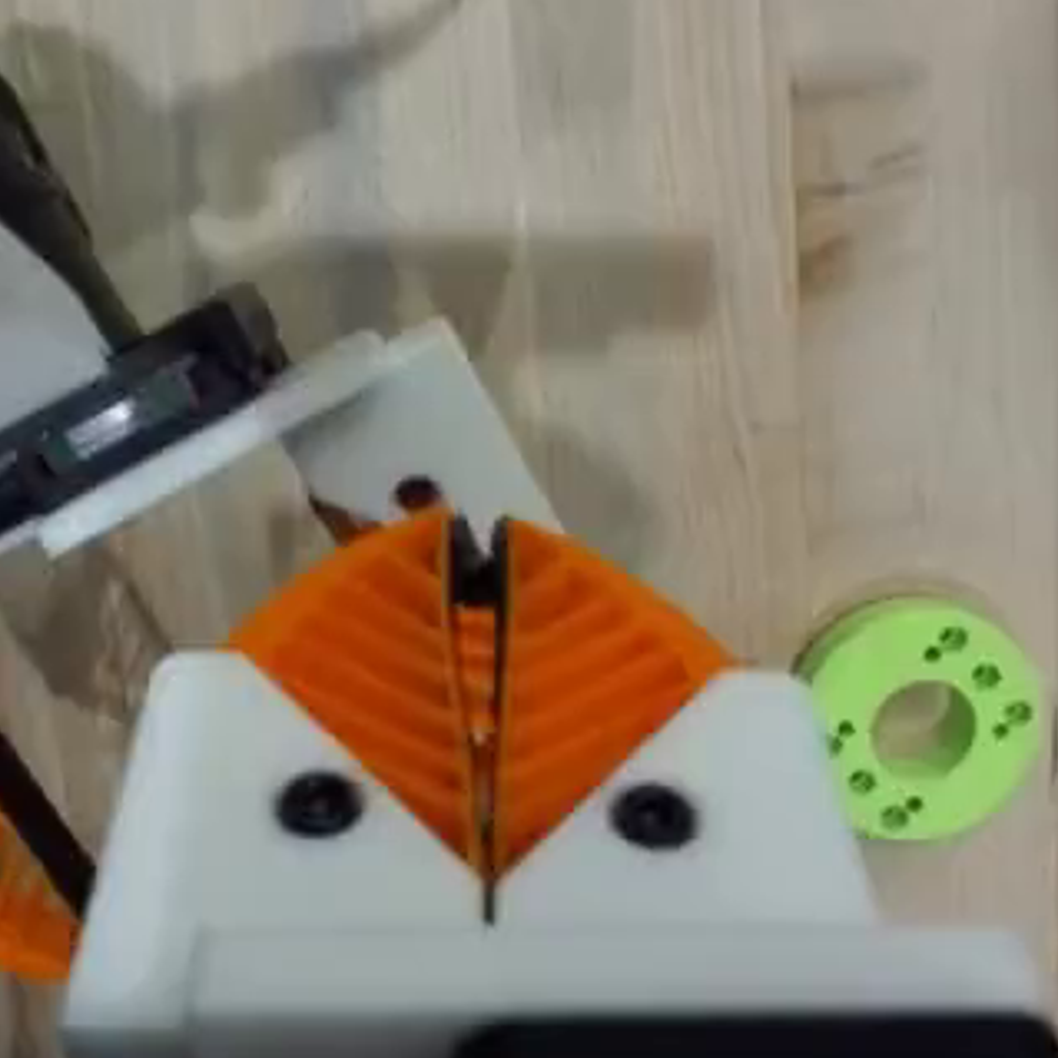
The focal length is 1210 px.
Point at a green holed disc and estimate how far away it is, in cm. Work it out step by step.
Pixel: (923, 787)
Edge pixels: (891, 597), (970, 825)
Span in pixels = √((970 − 891)² + (825 − 597)²) = 241 px
True span ≈ 9.0 cm
Distance from the camera = focal length × true span ÷ span in pixels = 1210 × 9.0 ÷ 241 = 45.2 cm
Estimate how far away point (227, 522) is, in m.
0.421
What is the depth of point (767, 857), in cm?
13.5
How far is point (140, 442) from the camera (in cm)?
22.1
